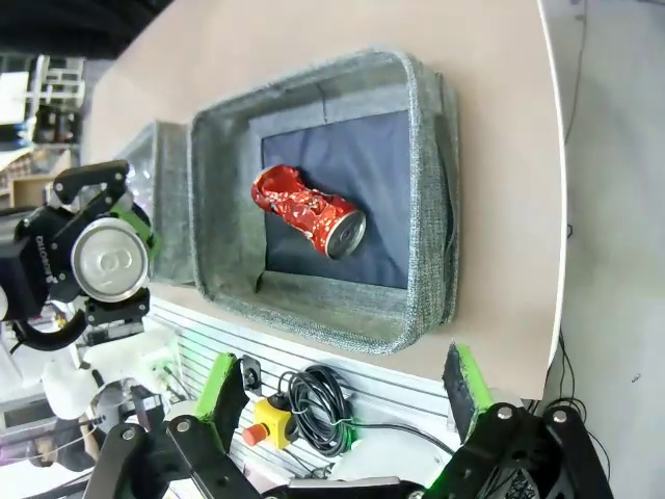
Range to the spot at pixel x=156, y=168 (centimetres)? Depth: 42.7 cm.
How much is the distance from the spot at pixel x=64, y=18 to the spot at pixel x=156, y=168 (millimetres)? It comes to 691 mm.
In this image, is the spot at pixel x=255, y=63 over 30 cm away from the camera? yes
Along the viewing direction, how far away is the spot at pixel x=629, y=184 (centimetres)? 72.1 cm or so.
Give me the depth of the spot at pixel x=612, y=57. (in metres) Close to 0.677 m.
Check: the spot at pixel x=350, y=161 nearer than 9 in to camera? no
